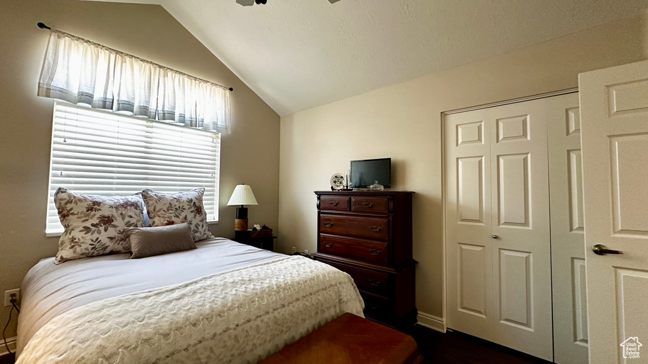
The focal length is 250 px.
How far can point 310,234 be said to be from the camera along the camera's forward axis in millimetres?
3459

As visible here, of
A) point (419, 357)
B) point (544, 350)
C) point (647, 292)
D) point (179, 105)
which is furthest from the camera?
point (179, 105)

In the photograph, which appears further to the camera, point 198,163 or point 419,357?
point 198,163

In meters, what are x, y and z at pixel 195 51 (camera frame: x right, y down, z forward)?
(-1.59, -1.62, 3.07)

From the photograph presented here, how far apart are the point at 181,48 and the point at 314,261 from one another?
2.96 metres

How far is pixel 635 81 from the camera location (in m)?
1.41

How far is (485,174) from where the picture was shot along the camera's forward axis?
2160 millimetres

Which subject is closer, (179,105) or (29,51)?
(29,51)

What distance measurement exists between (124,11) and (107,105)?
40.8 inches

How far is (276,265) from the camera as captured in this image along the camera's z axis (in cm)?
159

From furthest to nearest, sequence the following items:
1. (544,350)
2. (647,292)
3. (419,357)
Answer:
(544,350) → (647,292) → (419,357)

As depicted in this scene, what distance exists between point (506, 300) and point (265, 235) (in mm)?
2596

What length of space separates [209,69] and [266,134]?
1.12 m

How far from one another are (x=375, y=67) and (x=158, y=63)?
238 centimetres

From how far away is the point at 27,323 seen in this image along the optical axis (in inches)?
45.8

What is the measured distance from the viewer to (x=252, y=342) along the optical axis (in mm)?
1051

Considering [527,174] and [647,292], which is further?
[527,174]

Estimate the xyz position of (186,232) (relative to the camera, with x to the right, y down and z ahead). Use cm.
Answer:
(-122, 45, 220)

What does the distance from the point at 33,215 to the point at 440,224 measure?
351 cm

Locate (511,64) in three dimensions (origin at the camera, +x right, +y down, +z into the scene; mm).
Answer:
(1540, -969, 2033)

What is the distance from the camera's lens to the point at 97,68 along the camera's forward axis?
90.5 inches

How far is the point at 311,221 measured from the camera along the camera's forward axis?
346 centimetres

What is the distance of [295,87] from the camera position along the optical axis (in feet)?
10.7
